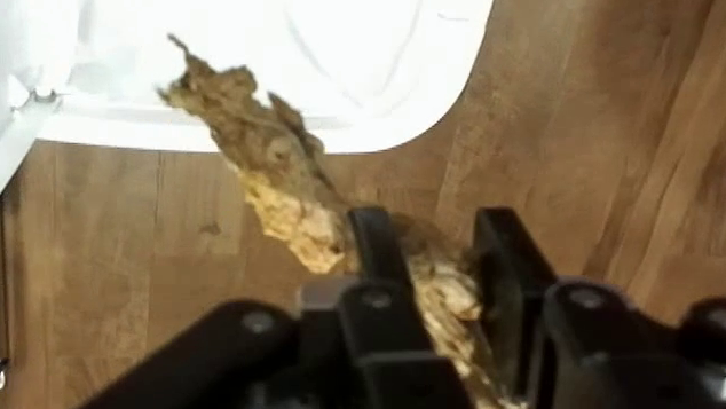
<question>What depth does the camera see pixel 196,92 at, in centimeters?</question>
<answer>approx. 20.7 centimeters</answer>
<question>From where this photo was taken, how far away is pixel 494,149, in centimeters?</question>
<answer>approx. 138.7 centimeters</answer>
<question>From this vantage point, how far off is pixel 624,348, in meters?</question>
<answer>approx. 0.119 meters</answer>
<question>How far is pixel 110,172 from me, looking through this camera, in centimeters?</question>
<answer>approx. 123.2 centimeters</answer>
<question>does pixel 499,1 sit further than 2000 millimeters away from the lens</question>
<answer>no</answer>
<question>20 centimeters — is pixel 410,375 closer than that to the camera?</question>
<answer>yes</answer>
